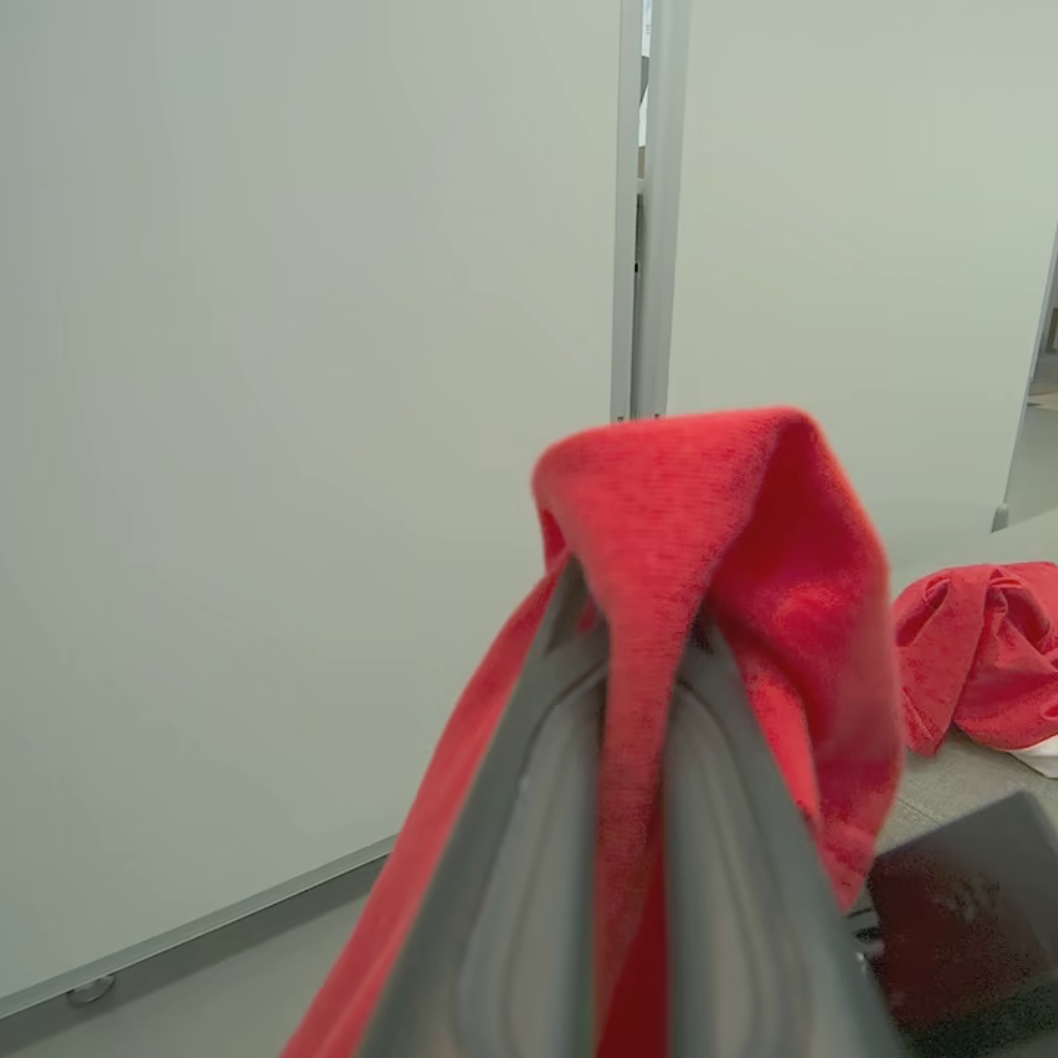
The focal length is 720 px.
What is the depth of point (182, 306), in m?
0.543
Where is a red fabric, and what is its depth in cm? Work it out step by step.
Location: (1007, 670)
Edge pixels: (1001, 566), (1014, 750)
Size in the image = sqrt((1014 - 1001)^2 + (750 - 566)^2) = 184 px
True size ≈ 12.4 cm
Depth = focal length * true size / size in the image = 720 * 12.4 / 184 = 48.5 cm
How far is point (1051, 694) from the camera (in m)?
0.494
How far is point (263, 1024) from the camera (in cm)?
58.6
